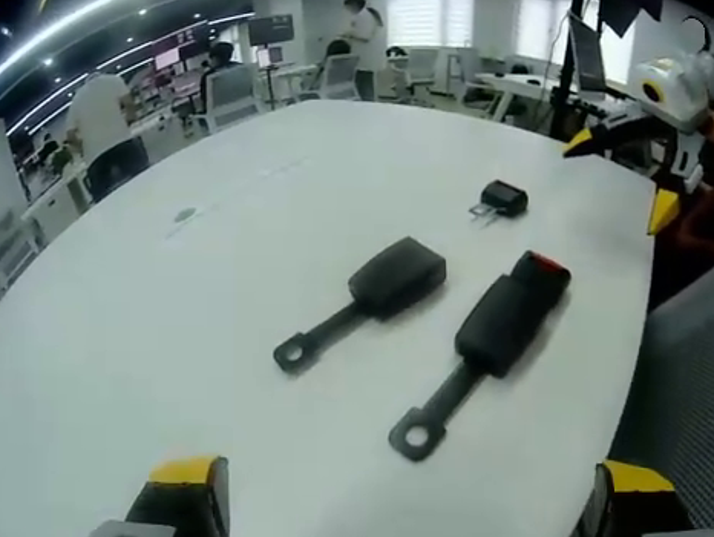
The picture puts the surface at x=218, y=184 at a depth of 53.3 cm.
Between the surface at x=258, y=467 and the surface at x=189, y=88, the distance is 328.2 cm.
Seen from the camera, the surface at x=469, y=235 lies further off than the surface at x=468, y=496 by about 18.8 cm.
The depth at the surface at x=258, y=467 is 17.8 cm.
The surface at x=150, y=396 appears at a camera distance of 22.6 cm.
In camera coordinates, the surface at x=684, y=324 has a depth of 16.9 cm.
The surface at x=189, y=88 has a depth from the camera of 241.3 cm.
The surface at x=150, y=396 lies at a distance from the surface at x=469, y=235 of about 35.3 cm.
